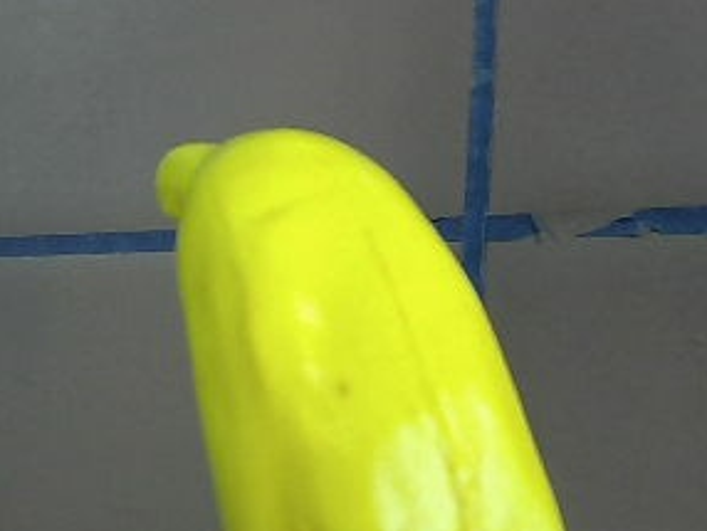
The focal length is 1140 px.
Q: Is it the spot at (176, 448) or the spot at (233, 342) that's closer to the camera?
A. the spot at (233, 342)
B. the spot at (176, 448)
A: A
Q: Measure the straight-line distance from the spot at (671, 359) to the spot at (233, 342).
A. 277 mm
B. 415 mm
A: A
Q: closest to cam between the spot at (260, 492) and the spot at (30, 522)?
A. the spot at (260, 492)
B. the spot at (30, 522)
A: A
Q: I'd like to know the distance between the spot at (176, 448) and the spot at (30, 522).
A. 80 mm
B. 19 mm
C. 31 mm
D. 50 mm
A: A
